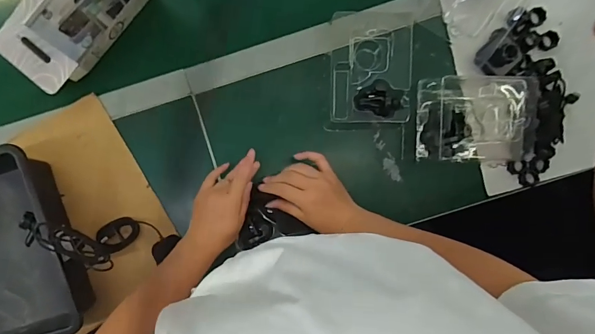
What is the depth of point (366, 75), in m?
0.547
